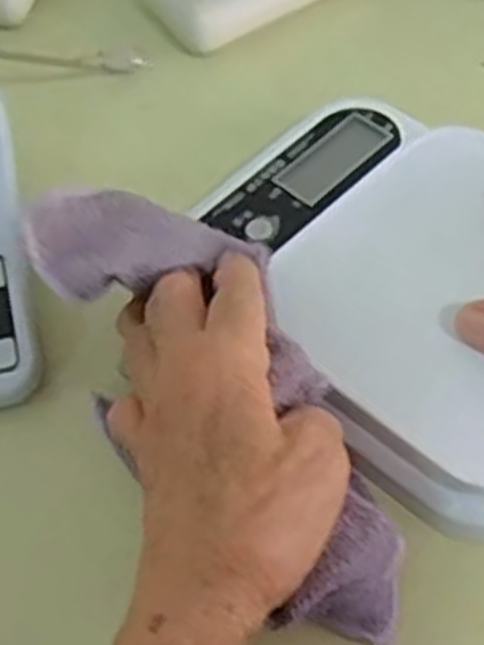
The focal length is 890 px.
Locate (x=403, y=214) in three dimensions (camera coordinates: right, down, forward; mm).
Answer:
(65, -41, 370)

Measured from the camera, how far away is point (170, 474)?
26.5 cm

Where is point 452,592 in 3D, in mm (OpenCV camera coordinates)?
(76, 96, 303)

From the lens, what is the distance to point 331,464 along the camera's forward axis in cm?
26.5

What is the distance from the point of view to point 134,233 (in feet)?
1.15

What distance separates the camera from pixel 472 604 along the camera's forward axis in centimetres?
30.1

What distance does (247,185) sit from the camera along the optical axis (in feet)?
1.33

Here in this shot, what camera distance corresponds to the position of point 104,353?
0.38m

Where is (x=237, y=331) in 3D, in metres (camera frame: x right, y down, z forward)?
(-0.001, 0.004, 0.293)

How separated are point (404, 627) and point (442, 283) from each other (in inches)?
5.20

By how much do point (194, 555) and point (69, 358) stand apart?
152 mm

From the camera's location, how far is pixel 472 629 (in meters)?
0.29

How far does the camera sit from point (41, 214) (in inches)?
14.22

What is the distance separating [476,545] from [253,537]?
111 mm

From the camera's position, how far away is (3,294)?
385mm
